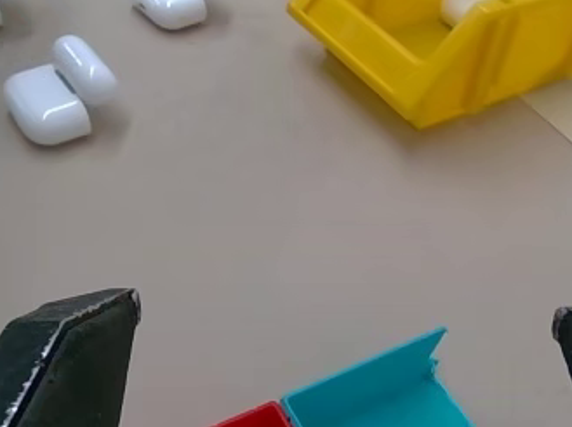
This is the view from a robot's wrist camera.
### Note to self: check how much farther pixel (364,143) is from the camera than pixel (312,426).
131 millimeters

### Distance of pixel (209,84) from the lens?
401 millimeters

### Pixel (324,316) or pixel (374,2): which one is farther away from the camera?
pixel (374,2)

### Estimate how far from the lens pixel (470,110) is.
379 millimeters

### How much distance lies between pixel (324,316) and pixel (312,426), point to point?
57 millimeters

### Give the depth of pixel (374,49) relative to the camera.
370 millimeters

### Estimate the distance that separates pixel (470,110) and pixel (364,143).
63 millimeters

